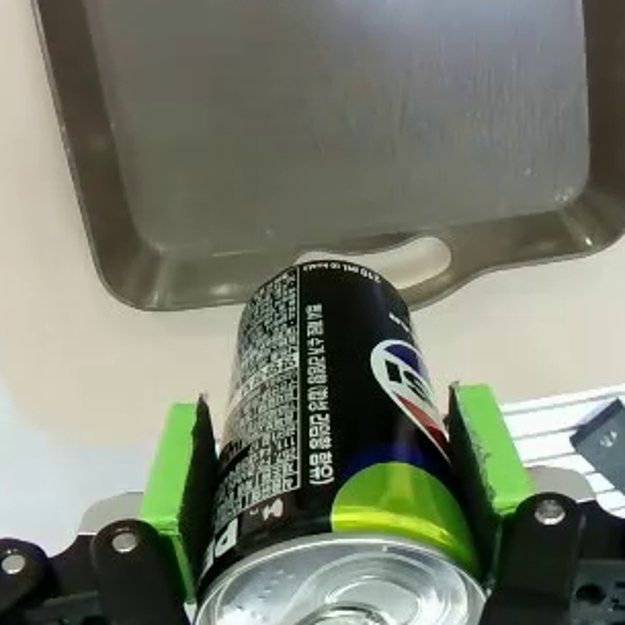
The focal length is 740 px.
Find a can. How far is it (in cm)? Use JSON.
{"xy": [341, 560], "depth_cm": 9.8}
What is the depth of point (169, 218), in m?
0.40
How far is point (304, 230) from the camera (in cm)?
39.8
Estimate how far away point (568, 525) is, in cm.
9.0
